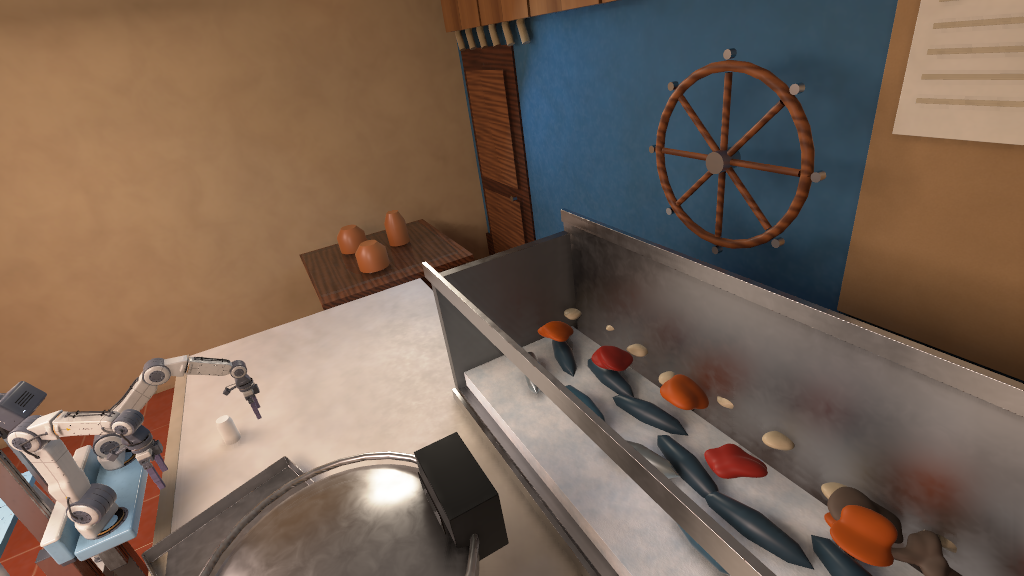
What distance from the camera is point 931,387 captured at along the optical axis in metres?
1.15

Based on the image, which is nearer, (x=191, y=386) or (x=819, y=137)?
(x=819, y=137)

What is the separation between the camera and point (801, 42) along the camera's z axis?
6.226ft

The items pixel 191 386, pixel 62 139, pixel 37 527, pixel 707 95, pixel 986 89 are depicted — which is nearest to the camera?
pixel 986 89

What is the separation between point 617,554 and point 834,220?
61.67 inches

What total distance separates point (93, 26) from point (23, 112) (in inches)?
29.87

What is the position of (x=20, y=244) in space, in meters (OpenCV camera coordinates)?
(-3.602, -0.319, 3.613)

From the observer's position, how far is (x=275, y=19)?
3878 millimetres

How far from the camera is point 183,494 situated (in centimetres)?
209.8

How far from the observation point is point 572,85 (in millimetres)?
3225

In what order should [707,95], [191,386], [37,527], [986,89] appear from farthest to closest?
[191,386]
[707,95]
[37,527]
[986,89]

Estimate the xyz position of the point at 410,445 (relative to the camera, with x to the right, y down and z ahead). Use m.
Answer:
(-0.448, 0.696, 2.178)

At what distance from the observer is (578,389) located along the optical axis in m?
2.10

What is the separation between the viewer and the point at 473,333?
7.483 feet

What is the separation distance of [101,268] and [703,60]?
4527mm

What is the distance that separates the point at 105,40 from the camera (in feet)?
11.33

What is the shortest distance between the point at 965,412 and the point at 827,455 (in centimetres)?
43.3

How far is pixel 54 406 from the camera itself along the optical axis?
4.07 m

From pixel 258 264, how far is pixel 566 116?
3.02 meters

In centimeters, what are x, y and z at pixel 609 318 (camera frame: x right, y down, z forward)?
(45.2, 14.2, 228.8)

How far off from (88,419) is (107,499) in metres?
0.38

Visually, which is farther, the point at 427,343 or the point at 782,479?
the point at 427,343

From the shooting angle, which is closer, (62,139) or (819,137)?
(819,137)
